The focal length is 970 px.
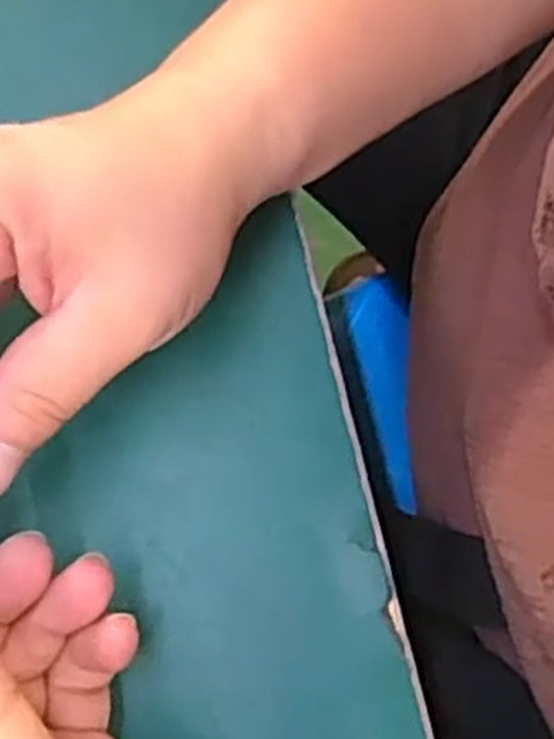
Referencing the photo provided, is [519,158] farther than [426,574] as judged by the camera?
No

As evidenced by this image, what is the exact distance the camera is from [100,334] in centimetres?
21.9

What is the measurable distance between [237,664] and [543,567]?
3.34 inches

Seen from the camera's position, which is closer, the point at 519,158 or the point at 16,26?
the point at 16,26

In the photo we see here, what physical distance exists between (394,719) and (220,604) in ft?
0.178

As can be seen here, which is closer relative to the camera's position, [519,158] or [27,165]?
[27,165]

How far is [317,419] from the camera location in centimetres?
28.4

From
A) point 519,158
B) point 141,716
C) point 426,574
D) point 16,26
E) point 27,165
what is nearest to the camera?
point 27,165

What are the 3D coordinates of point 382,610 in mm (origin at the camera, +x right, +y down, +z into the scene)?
(28, 65, 273)

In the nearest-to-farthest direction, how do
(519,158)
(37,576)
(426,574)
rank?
(37,576) → (519,158) → (426,574)

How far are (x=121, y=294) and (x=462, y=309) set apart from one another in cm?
18.5

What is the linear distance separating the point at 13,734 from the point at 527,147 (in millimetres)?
252

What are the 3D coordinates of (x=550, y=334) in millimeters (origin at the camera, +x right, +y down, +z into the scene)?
(86, -12, 314)

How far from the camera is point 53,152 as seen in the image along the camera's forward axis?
21.1 cm

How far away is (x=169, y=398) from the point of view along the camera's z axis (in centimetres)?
28.3

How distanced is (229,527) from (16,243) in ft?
0.360

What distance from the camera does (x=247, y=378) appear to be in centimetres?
28.5

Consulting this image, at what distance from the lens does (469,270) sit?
36.6 cm

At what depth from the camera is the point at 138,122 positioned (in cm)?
22.6

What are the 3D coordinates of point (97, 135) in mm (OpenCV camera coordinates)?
(-41, -54, 218)

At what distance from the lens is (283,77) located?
0.243 m

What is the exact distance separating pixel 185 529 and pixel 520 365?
120 millimetres

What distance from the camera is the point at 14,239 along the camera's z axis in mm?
206
